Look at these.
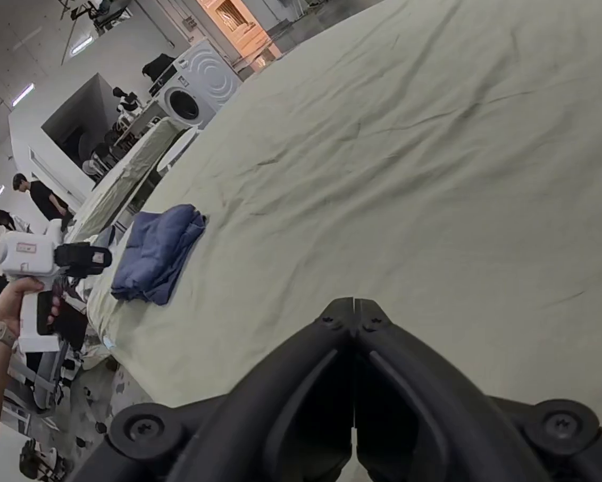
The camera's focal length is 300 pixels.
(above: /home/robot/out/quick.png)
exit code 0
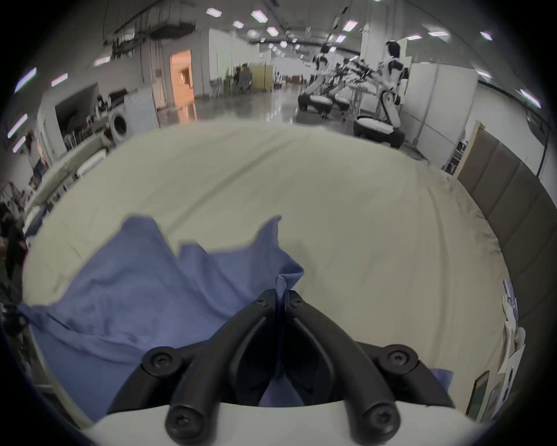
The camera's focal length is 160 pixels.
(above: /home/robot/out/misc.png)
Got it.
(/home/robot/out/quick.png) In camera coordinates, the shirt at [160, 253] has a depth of 46.8 centimeters.
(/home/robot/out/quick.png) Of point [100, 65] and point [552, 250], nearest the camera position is point [552, 250].
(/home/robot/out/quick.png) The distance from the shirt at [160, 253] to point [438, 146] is 43.3 centimeters.
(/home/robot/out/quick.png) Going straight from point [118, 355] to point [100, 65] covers 795.8 centimeters.
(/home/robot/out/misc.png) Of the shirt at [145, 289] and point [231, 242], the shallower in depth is the shirt at [145, 289].
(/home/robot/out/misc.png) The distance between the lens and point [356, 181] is 35.3 centimeters.
